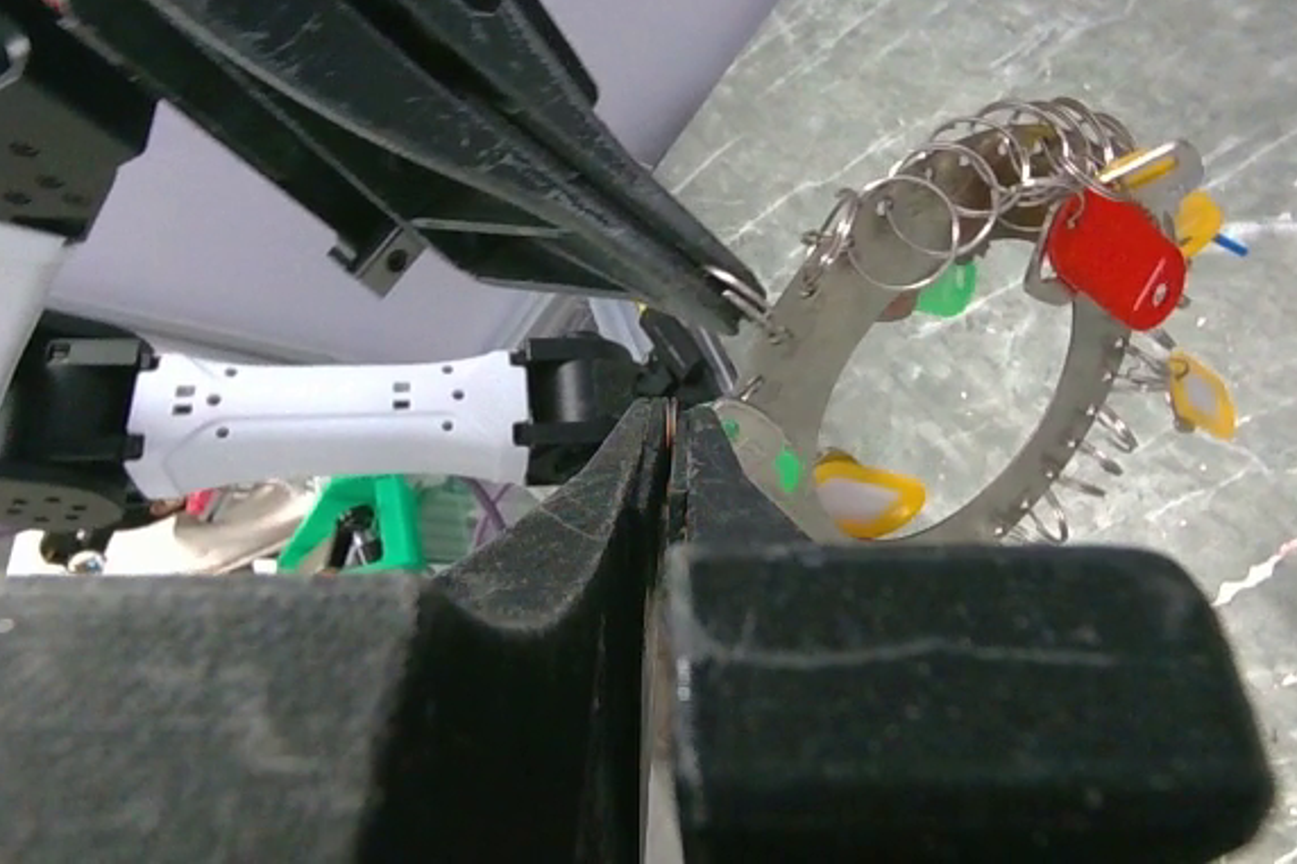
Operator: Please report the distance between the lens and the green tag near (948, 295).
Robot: 19.6 cm.
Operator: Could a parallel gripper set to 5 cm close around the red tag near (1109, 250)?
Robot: Yes.
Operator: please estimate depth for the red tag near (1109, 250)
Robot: 19.1 cm.
